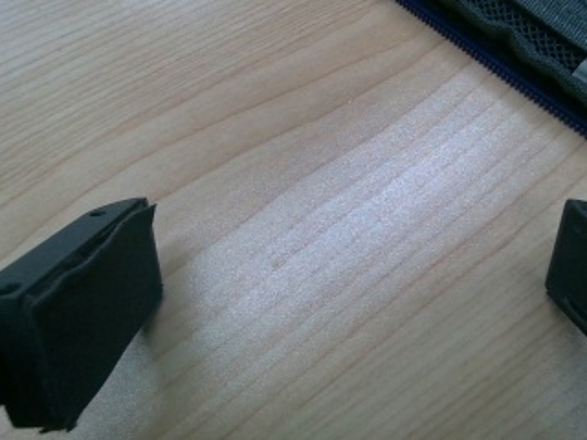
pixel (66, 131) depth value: 12 cm
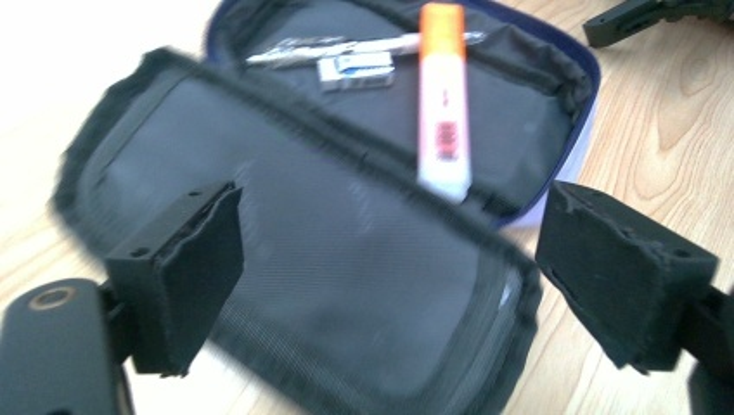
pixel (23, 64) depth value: 23 cm
